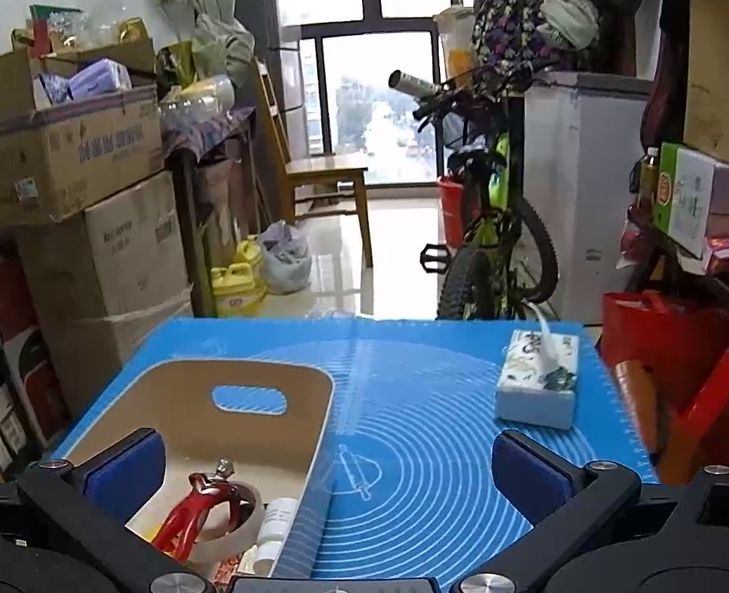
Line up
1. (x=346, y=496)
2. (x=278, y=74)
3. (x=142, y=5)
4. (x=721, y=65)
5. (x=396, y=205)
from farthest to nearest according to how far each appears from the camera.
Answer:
(x=396, y=205) → (x=278, y=74) → (x=142, y=5) → (x=721, y=65) → (x=346, y=496)

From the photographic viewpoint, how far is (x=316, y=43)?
10.017ft

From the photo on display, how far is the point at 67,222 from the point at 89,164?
135 millimetres

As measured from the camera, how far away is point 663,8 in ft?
3.224

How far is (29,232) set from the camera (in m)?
1.034

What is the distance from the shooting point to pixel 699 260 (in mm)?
978

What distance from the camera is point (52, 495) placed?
7.3 cm

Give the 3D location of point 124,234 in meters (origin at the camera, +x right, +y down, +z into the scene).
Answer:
(-0.563, -0.150, 1.148)

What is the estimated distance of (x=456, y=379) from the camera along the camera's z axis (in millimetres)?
675

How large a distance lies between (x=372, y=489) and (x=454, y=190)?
77.65 inches

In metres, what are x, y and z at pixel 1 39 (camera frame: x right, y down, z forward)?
(-1.270, -0.933, 1.377)

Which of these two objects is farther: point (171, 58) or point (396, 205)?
point (396, 205)

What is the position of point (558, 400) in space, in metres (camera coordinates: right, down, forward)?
(0.216, 0.113, 0.549)

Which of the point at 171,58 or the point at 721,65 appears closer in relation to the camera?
the point at 721,65

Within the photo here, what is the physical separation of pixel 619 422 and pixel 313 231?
2.224 meters

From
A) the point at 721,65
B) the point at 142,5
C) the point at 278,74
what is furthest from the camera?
the point at 278,74

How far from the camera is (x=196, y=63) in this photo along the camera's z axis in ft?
6.103

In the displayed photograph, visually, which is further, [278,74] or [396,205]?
[396,205]

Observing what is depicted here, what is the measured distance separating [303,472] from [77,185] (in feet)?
2.674

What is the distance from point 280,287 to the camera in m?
2.037

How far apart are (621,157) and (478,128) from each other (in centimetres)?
45.7

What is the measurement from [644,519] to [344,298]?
6.488ft

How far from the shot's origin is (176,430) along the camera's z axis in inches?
20.90
